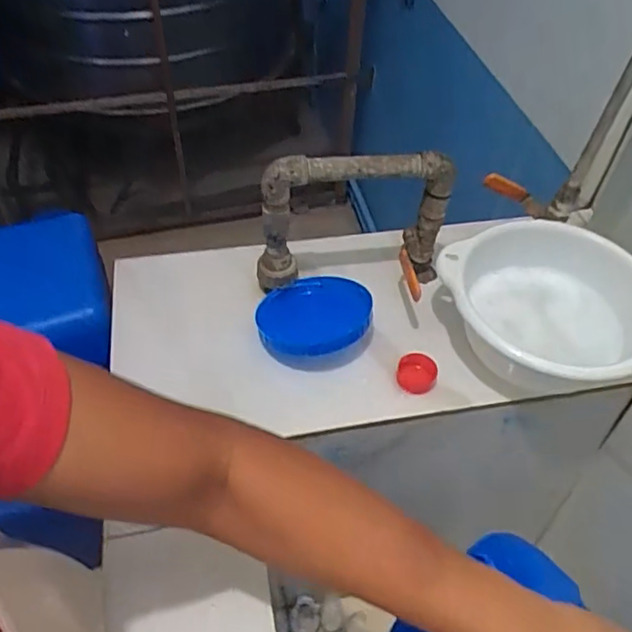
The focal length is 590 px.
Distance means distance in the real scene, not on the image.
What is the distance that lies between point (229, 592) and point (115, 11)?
160.3 centimetres

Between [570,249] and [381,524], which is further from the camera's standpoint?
[570,249]

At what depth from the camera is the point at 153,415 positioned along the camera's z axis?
31.1 centimetres

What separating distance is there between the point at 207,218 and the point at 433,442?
1.514 meters

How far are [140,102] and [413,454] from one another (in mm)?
1493

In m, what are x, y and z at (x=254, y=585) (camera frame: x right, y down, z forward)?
(-0.049, 0.214, 0.464)

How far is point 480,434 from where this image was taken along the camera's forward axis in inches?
24.01

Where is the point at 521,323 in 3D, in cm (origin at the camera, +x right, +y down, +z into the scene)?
(21.8, 0.8, 62.1)

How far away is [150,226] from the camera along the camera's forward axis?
2.072 metres

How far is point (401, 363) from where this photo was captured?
0.598 m

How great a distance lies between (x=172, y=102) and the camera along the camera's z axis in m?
1.692

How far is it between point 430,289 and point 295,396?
0.691 ft

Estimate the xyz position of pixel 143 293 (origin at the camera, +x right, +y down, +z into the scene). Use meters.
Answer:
(-0.195, -0.026, 0.660)

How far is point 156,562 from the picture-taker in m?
0.474

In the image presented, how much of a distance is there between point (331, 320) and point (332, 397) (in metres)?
0.077

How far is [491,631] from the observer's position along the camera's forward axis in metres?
0.334

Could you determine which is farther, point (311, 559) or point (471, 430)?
point (471, 430)

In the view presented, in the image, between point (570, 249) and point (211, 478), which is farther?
point (570, 249)

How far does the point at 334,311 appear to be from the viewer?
607 millimetres

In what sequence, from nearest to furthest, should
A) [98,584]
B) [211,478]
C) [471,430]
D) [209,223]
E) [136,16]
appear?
[211,478], [98,584], [471,430], [136,16], [209,223]

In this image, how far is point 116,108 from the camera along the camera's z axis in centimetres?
177.3

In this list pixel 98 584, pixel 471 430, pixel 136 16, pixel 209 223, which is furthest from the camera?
pixel 209 223

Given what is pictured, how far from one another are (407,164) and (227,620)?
1.403ft
